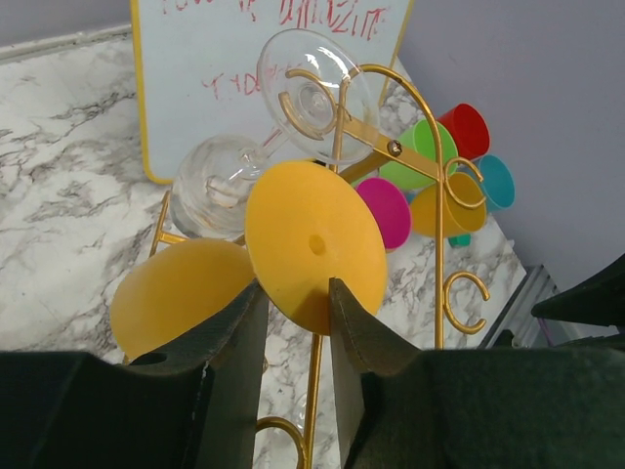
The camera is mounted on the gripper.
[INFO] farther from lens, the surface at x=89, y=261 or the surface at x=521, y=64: The surface at x=521, y=64.
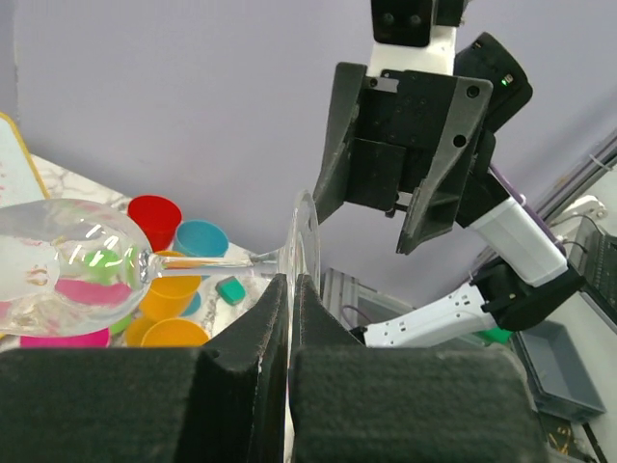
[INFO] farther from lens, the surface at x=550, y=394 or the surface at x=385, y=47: The surface at x=550, y=394.
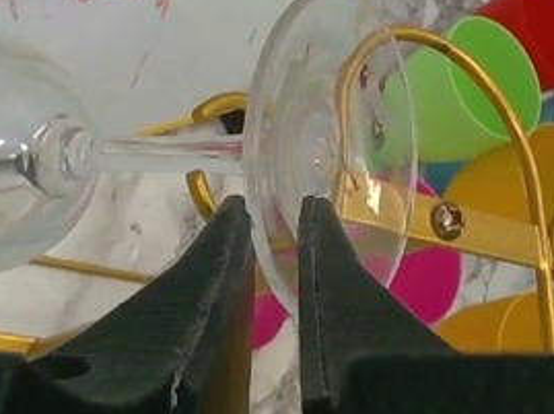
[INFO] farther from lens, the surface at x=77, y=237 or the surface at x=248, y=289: The surface at x=77, y=237.
